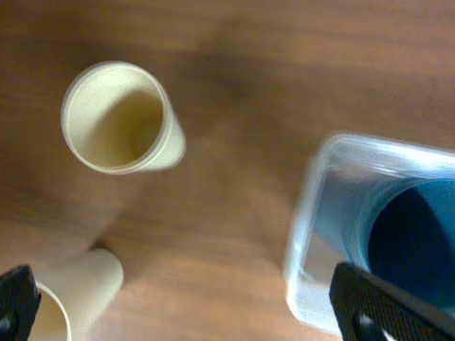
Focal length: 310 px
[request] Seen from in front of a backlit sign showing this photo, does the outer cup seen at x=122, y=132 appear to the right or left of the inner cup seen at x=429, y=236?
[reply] left
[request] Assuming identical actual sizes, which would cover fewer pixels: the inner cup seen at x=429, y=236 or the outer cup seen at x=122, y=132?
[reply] the outer cup
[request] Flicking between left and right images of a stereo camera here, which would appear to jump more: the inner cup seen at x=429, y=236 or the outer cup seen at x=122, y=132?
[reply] the inner cup
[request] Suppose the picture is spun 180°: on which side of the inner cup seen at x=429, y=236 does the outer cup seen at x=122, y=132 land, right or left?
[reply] right
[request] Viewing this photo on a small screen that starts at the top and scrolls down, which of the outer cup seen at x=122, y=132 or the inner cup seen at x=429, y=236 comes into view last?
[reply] the inner cup
